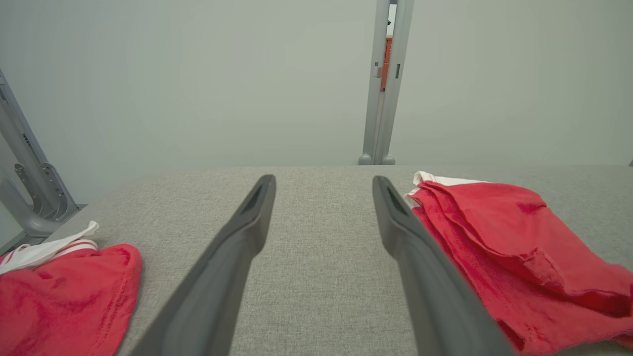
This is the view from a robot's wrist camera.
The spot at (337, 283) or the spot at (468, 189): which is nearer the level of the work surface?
The spot at (337, 283).
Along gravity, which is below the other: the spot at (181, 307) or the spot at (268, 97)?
The spot at (268, 97).
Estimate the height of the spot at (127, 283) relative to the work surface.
0.8 inches.
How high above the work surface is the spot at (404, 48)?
6.0 inches.
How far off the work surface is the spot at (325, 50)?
5.9 inches.
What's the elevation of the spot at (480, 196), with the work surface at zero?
1.8 inches.
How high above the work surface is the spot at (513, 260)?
2.6 inches.
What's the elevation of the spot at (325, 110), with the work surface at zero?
0.0 inches.
